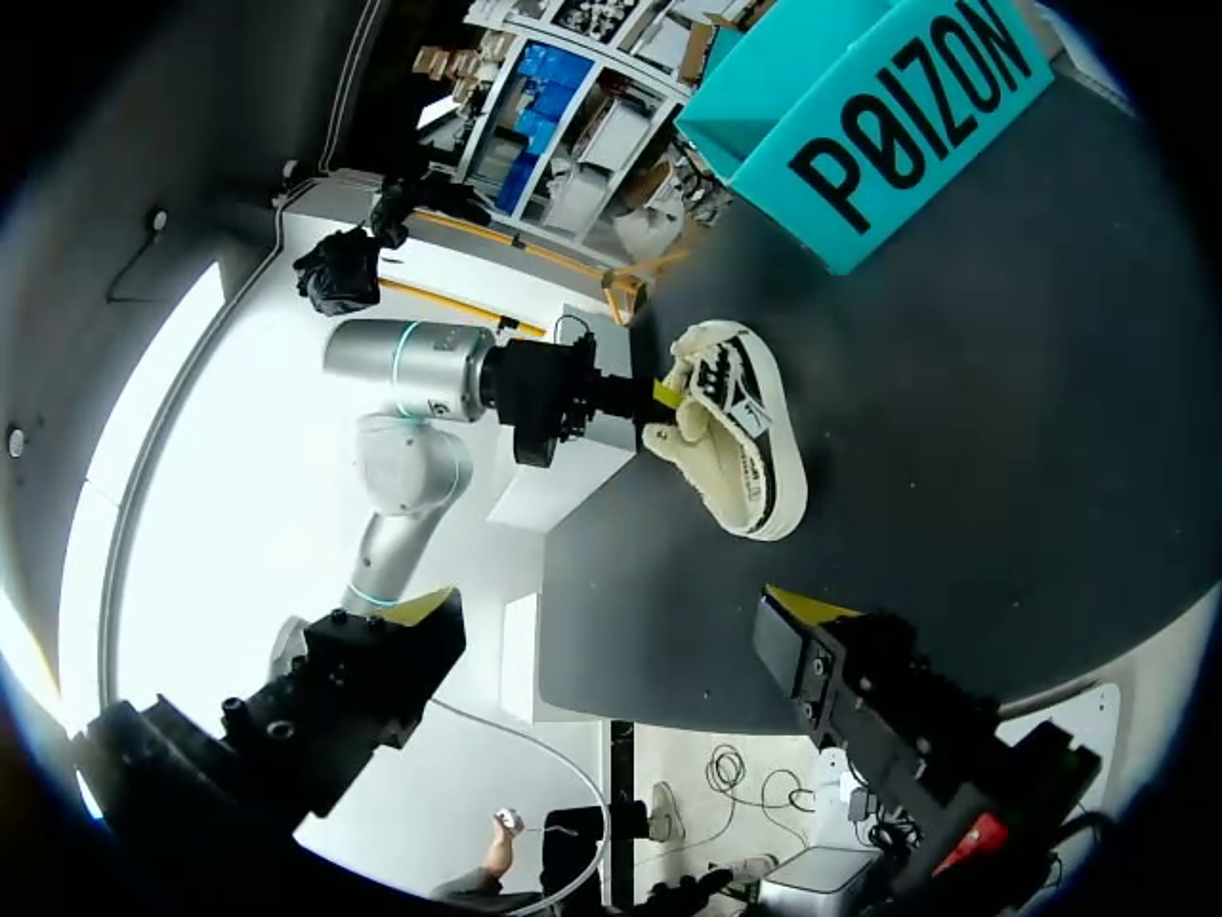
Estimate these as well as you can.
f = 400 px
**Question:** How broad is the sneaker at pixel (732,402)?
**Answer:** About 131 millimeters.

